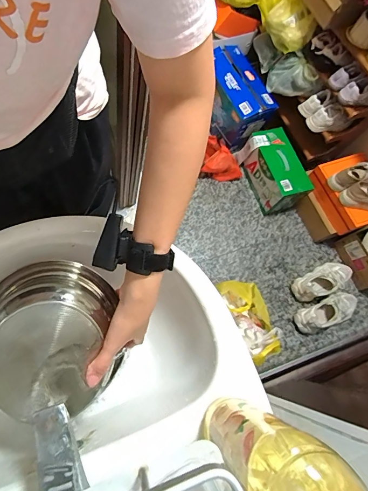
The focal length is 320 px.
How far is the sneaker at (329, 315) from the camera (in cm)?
133.6
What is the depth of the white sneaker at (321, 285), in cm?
138.5
